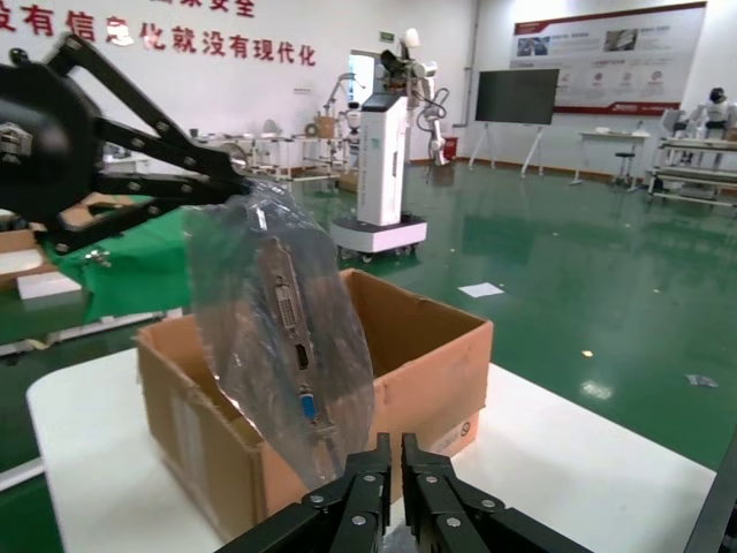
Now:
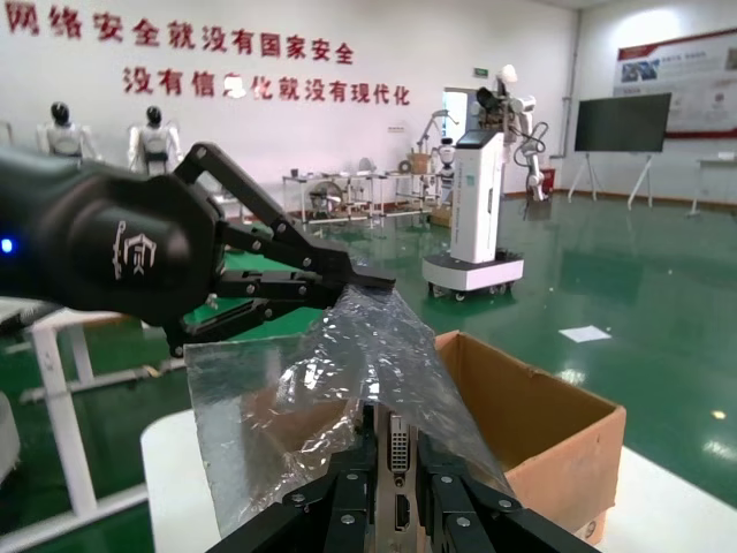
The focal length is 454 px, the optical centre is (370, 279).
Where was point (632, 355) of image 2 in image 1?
[521, 307]
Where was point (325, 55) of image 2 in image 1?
[223, 6]
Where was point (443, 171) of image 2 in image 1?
[351, 136]
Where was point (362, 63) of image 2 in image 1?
[264, 18]
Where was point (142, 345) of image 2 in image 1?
[23, 317]
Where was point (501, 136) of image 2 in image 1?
[405, 100]
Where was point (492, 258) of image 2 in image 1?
[397, 221]
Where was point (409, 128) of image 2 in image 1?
[315, 90]
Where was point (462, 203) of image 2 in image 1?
[368, 166]
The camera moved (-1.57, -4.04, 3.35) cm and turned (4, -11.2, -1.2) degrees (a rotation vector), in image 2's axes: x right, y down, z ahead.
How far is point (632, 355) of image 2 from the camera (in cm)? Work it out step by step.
Match in image 1: (521, 307)
Lens distortion: small
Corrected for the turn = (521, 307) rotated by (-4, 11.2, 1.2) degrees = (628, 348)
Parallax in y = 348 - 355 = -7 px, too small to triangulate
Estimated depth ≈ 243.1 cm
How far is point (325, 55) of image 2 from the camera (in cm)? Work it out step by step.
Match in image 1: (223, 6)
Lens distortion: small
Corrected for the turn = (223, 6) rotated by (-4, 11.2, 1.2) degrees = (325, 55)
Parallax in x = 325 - 325 = 0 px, too small to triangulate
Estimated depth ≈ 620.1 cm
